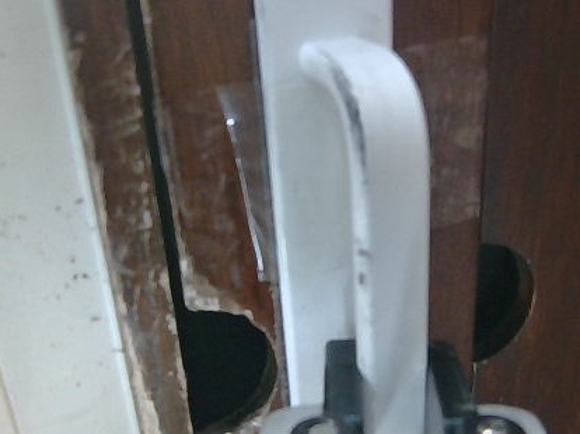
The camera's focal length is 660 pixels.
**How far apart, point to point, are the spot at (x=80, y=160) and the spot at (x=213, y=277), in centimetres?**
3.8 centimetres

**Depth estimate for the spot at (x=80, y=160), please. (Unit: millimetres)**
141 millimetres

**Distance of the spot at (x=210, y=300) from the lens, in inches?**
6.0 inches

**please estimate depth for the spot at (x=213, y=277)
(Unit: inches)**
5.9 inches

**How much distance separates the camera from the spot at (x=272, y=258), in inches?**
6.0 inches

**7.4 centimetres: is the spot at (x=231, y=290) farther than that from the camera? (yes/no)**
yes

